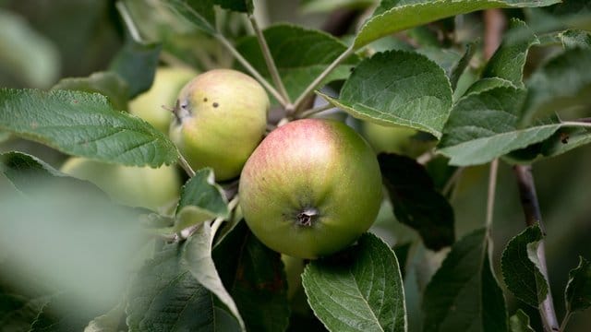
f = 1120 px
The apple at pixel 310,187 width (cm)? 6.6cm
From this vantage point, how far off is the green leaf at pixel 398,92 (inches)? 20.9in
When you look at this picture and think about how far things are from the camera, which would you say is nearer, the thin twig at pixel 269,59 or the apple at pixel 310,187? The apple
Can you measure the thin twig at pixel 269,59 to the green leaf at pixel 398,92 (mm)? 88mm
